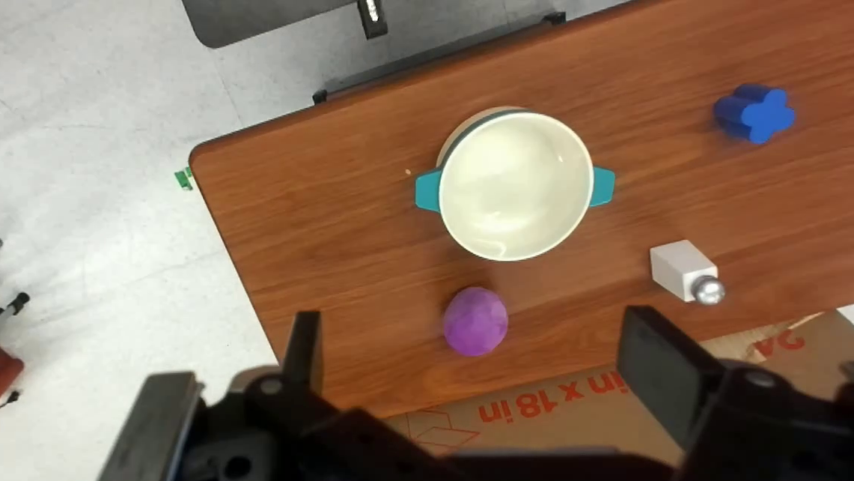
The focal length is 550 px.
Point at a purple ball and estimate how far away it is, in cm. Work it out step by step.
Location: (477, 321)
Opposite edges: (475, 287), (475, 356)
Size in pixels = 356 - 287 = 69 px
Actual size ≈ 6.8 cm
Depth = focal length × actual size / size in pixels = 550 × 6.8 / 69 = 54.2 cm
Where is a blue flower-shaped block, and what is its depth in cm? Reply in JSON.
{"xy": [757, 114], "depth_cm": 44.2}
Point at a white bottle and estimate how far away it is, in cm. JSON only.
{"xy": [682, 272], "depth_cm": 47.1}
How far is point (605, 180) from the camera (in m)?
0.46
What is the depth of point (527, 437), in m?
0.57
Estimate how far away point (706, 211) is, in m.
0.53
